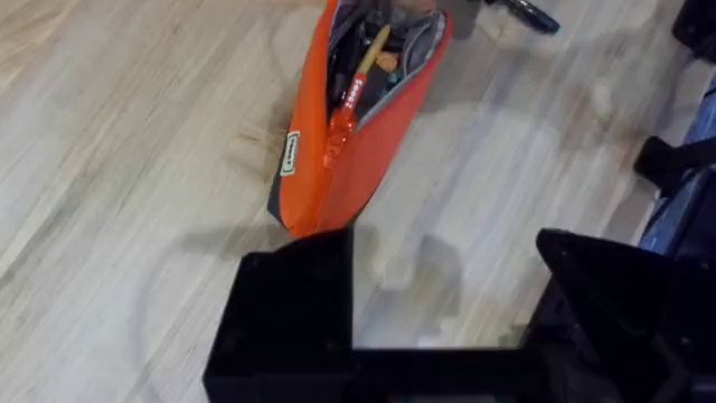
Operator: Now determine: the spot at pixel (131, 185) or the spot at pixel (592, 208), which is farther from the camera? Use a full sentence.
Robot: In terms of distance to the camera, between the spot at pixel (131, 185) and the spot at pixel (592, 208) the larger belongs to the spot at pixel (592, 208).
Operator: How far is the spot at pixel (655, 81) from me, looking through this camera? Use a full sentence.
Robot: The depth of the spot at pixel (655, 81) is 45.6cm.
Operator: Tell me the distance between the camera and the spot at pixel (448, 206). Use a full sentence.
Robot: The spot at pixel (448, 206) is at a depth of 40.1cm.
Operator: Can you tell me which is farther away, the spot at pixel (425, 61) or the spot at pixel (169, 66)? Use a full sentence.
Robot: Of the spot at pixel (425, 61) and the spot at pixel (169, 66), the more distant from the viewpoint is the spot at pixel (169, 66).
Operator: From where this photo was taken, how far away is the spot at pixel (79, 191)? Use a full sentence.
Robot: Looking through the camera, the spot at pixel (79, 191) is about 34.8cm away.
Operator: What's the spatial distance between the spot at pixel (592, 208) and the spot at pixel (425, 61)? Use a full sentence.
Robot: Measured point to point, the spot at pixel (592, 208) and the spot at pixel (425, 61) are 25.0cm apart.
